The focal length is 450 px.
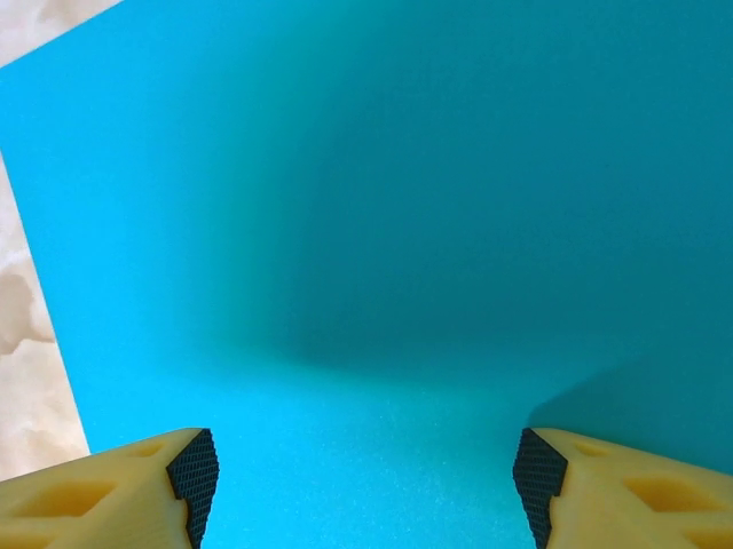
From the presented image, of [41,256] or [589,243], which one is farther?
[41,256]

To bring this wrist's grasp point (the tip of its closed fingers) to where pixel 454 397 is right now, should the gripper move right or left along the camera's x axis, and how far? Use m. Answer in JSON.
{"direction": "right", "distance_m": 0.018}

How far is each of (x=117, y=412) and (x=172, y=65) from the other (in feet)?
0.347

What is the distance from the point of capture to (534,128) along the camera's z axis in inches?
3.17

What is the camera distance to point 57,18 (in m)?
0.119

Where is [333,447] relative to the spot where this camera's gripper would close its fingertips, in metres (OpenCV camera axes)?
(-0.009, 0.007, 0.019)

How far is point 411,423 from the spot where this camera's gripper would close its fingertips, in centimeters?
1.3

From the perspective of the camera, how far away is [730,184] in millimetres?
71

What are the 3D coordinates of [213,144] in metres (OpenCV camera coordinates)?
(-0.037, -0.033, 0.108)

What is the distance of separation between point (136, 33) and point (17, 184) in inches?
2.67

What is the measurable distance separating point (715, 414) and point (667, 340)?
1.5cm

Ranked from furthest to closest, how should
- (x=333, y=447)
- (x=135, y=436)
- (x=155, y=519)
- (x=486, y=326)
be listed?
(x=135, y=436) → (x=333, y=447) → (x=486, y=326) → (x=155, y=519)

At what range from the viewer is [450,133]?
0.284 feet

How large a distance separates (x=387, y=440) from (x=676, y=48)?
9.4 centimetres

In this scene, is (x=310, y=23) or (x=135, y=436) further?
(x=135, y=436)

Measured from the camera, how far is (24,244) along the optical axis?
0.144 meters

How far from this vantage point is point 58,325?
146mm

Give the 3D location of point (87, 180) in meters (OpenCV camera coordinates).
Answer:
(-0.079, -0.028, 0.127)

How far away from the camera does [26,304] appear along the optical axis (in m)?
0.150

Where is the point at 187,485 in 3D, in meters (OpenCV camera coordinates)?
(-0.033, 0.038, 0.082)

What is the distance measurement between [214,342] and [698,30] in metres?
0.119

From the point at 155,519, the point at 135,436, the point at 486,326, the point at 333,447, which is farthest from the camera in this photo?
the point at 135,436

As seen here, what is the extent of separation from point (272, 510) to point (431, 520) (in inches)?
1.84

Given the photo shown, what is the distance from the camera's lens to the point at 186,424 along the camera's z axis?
132 mm

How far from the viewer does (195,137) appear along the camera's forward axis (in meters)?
0.110

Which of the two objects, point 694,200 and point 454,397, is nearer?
point 694,200

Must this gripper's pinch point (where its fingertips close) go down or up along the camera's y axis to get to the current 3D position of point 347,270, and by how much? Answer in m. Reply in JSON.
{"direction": "up", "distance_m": 0.037}
